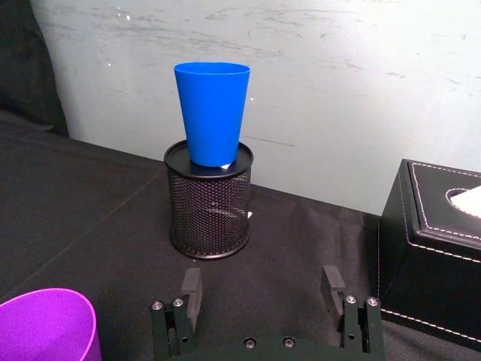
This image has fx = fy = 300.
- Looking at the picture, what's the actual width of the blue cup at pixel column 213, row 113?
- Roughly 5.1 centimetres.
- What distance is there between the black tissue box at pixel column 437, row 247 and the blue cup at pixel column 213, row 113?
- Roughly 18.7 centimetres.
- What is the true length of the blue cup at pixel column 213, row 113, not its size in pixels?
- Roughly 9.7 centimetres.
